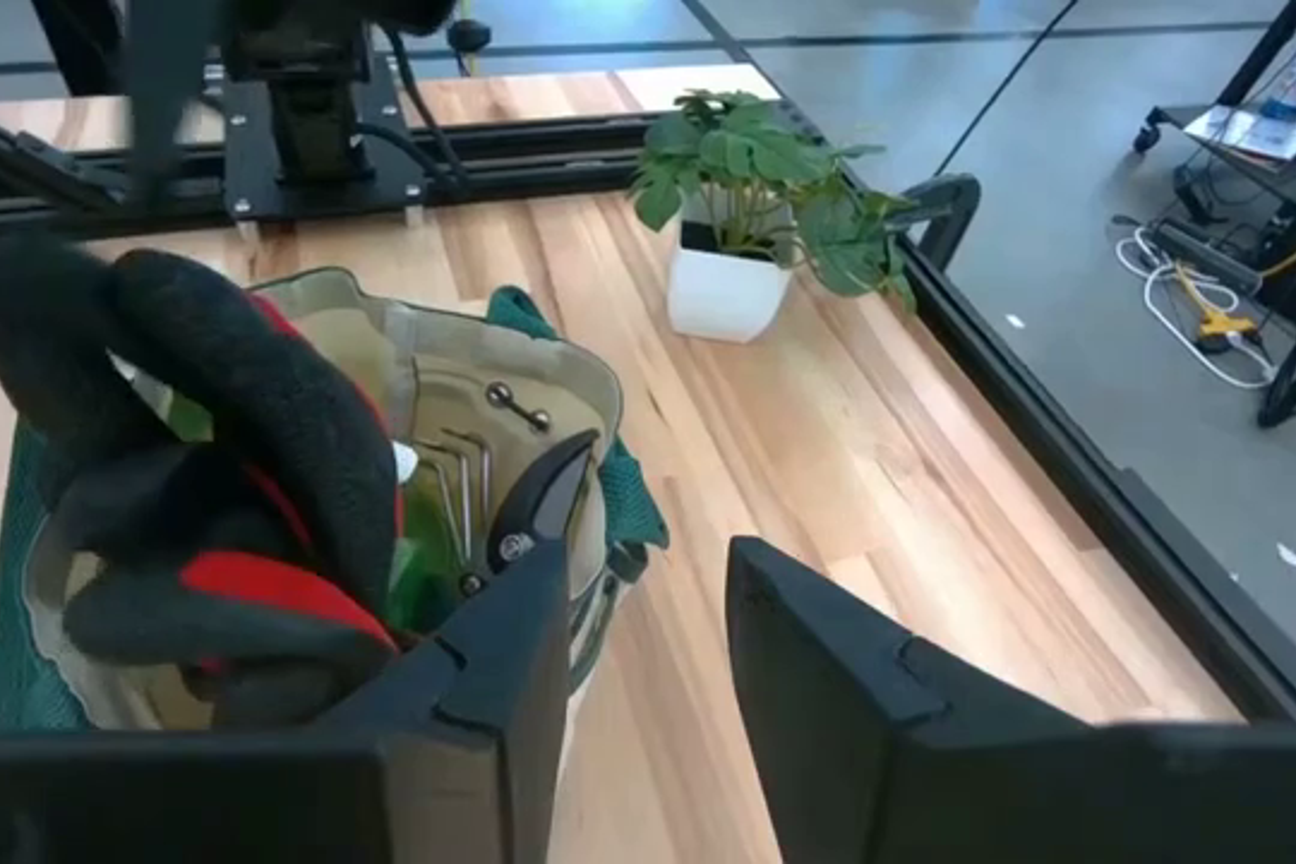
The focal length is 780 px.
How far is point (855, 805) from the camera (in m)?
0.07
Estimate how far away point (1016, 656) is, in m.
0.36
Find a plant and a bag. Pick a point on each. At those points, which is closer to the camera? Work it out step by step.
Plant: pixel (721, 157), depth ≈ 38.3 cm
Bag: pixel (423, 358), depth ≈ 28.0 cm
Compare the depths: 28.0 < 38.3
Answer: bag
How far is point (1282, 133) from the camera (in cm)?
224.1
